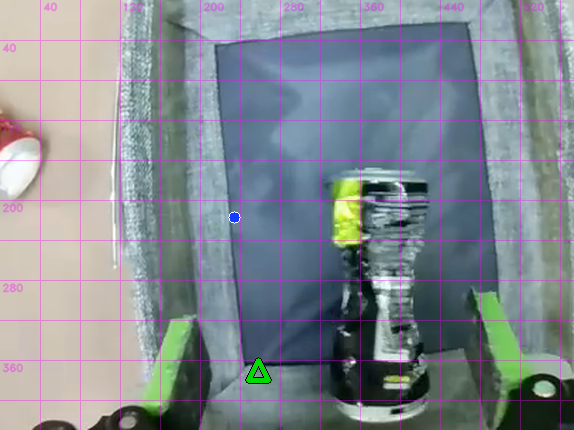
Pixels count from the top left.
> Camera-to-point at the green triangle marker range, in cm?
30.2 cm
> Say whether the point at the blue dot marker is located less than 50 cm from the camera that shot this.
Yep
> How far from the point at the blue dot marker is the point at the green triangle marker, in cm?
9.4 cm
